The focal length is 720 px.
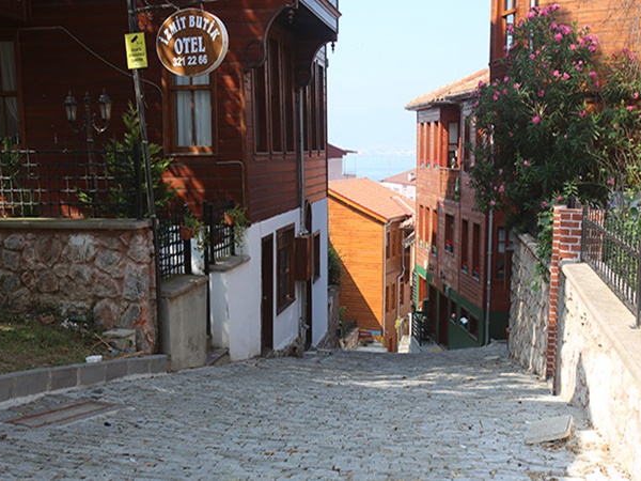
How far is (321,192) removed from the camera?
59.9ft

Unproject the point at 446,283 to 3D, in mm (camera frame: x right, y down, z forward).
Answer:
(4721, 1627, 27091)

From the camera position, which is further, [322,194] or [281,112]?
[322,194]

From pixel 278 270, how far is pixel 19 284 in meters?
5.86

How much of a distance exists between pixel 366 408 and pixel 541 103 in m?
7.06

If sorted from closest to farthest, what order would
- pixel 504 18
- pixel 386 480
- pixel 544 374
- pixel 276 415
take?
1. pixel 386 480
2. pixel 276 415
3. pixel 544 374
4. pixel 504 18

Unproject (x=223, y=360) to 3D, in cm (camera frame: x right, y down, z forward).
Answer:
(-140, 174, 1046)

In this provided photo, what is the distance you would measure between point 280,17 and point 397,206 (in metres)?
28.9

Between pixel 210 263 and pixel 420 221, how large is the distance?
22174mm

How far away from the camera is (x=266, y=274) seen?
42.9ft

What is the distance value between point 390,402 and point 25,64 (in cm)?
809

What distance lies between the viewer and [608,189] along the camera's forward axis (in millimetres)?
12144

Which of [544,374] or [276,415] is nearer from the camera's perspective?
[276,415]

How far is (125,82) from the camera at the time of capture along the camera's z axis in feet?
38.4

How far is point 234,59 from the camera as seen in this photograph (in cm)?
1122

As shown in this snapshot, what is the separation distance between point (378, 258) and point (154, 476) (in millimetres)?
32232

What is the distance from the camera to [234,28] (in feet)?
37.1

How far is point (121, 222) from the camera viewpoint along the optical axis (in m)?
8.33

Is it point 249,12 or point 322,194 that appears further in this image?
point 322,194

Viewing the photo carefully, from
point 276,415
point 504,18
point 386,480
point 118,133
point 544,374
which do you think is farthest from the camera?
point 504,18

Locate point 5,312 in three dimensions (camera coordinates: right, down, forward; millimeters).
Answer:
(-3737, 857, 8598)

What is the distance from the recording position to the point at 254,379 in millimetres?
9507

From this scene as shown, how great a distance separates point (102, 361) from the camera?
7.65m
